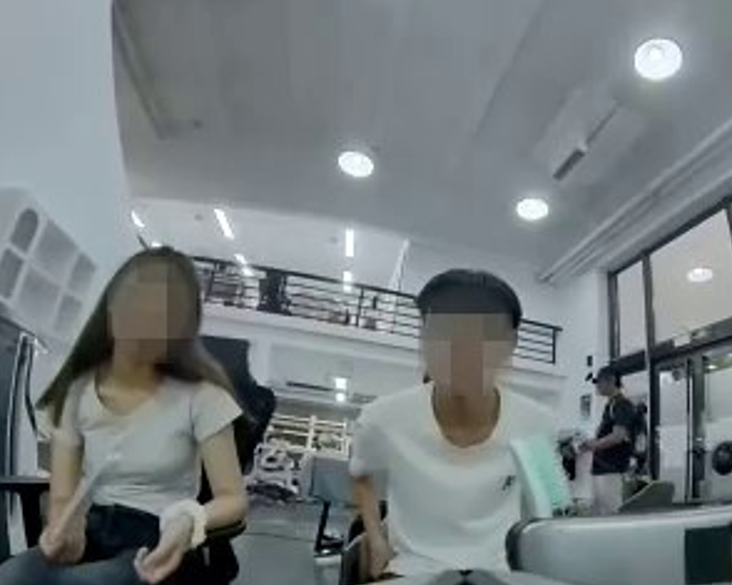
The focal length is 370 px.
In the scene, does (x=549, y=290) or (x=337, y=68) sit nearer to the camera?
(x=337, y=68)

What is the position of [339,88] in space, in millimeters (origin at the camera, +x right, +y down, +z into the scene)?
(-445, -2850, 5308)

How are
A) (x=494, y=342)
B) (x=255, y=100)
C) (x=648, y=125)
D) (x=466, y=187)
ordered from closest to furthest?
(x=494, y=342) → (x=648, y=125) → (x=255, y=100) → (x=466, y=187)

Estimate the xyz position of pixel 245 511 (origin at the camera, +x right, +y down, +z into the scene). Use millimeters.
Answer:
(-293, 470, 764)

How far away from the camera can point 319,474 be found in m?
2.61

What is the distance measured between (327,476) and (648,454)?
454.2cm

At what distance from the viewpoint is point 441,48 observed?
178.32 inches

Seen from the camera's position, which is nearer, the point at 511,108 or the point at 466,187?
the point at 511,108

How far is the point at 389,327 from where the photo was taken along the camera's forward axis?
656.1cm

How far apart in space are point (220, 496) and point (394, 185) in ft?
21.20

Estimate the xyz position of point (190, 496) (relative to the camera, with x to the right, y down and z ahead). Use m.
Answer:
(-0.448, 0.463, 0.824)

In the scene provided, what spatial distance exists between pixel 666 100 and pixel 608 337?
3.83m

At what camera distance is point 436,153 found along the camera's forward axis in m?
6.01

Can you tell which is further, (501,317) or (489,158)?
(489,158)

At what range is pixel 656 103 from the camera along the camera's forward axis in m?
3.88

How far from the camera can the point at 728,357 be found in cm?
318.1

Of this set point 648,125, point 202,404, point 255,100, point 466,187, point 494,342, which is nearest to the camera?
point 494,342

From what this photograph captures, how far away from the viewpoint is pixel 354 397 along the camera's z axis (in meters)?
6.04

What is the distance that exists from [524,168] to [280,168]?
400.6cm

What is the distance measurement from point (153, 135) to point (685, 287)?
8566 mm

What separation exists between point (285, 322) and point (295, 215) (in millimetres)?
2159

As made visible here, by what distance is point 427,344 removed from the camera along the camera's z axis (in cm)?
71.4

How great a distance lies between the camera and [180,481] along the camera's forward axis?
31.24 inches
